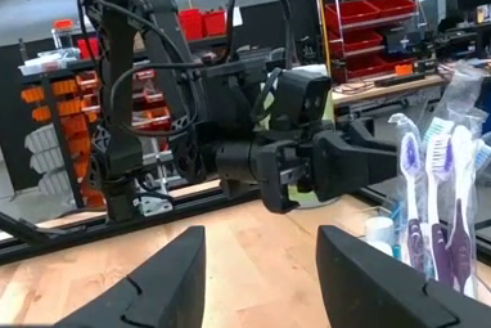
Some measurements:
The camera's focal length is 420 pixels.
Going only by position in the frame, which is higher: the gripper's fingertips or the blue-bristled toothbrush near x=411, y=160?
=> The blue-bristled toothbrush near x=411, y=160
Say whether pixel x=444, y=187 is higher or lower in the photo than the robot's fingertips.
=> Higher
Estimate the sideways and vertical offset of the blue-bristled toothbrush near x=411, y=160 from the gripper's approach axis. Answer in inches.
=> Right: 4.2 inches, down: 1.1 inches
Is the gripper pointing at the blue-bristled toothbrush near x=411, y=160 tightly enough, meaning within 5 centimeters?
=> No
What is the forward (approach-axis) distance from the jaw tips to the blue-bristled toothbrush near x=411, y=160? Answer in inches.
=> 5.8 inches
